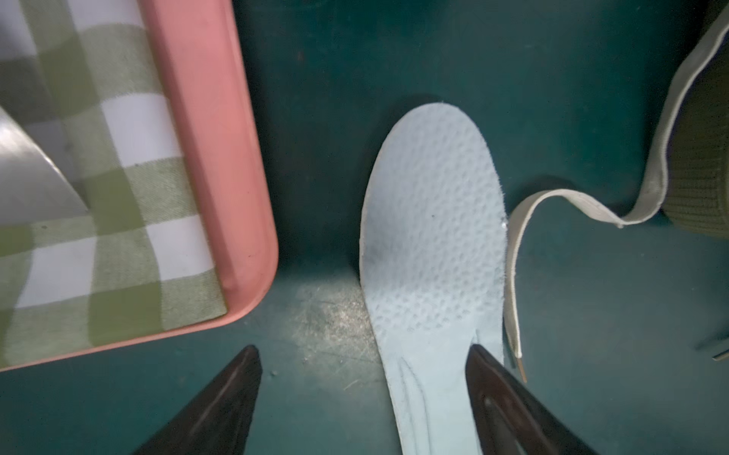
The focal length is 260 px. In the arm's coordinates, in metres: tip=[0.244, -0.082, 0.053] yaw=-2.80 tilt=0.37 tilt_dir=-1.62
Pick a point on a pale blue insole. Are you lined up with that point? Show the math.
Pale blue insole: at (430, 236)
Spot straight below the gripper: (349, 308)
Offset right in the picture ≈ 0.043 m
Offset up in the picture ≈ 0.037 m
Picture right, in the arm's axes = (cos(yaw), sin(yaw)) = (cos(-2.80), sin(-2.80)) = (-0.942, -0.335)
Picture up, in the arm's axes = (-sin(yaw), cos(yaw)) = (0.335, -0.942)
Move = offset right × picture right + offset up × picture up = 0.043 × (-0.942, -0.335) + 0.037 × (0.335, -0.942) = (-0.028, -0.049) m
Target = tip + move = (0.244, -0.082) + (-0.028, -0.049) = (0.216, -0.131) m
Length of the move = √((-0.028)² + (-0.049)²) = 0.056 m
Lined up (within 0.02 m)? 0.056 ≥ 0.02, so no
